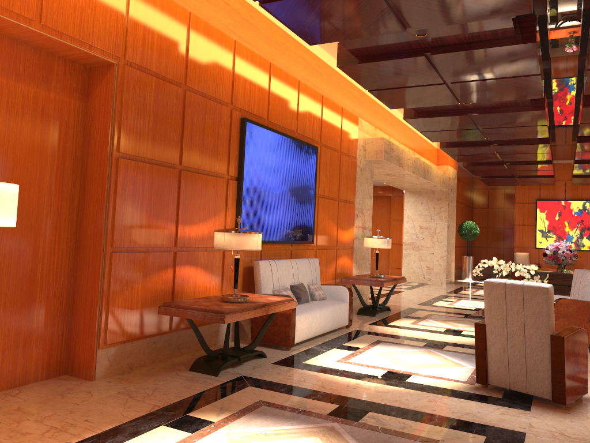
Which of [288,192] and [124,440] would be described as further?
[288,192]

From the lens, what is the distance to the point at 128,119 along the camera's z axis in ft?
14.4

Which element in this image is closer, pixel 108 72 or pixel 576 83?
pixel 108 72

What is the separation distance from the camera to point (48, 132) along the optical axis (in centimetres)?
413

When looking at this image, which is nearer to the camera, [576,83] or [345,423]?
[345,423]

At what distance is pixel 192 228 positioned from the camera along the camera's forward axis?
5.17 metres

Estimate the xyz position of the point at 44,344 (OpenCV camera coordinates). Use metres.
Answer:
(-2.02, 1.15, 4.12)

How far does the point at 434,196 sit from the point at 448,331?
27.9ft

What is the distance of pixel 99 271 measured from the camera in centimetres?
421

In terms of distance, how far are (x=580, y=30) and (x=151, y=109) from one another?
5.78 meters

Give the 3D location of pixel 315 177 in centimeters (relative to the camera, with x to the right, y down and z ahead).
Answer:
(30, -35, 759)

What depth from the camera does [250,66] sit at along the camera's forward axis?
609 centimetres

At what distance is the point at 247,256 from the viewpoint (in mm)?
6079

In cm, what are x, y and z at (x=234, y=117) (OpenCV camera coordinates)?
(-69, -95, 581)

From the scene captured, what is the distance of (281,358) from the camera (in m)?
5.19

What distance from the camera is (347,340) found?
20.5ft

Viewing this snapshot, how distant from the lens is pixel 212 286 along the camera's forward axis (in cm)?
547

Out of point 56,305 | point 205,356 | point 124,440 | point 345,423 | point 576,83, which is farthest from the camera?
point 576,83

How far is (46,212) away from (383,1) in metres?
3.31

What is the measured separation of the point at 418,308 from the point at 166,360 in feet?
18.6

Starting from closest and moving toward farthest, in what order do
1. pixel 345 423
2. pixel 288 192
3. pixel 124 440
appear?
pixel 124 440, pixel 345 423, pixel 288 192

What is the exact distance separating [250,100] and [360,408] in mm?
3730

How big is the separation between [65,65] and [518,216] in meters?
17.4
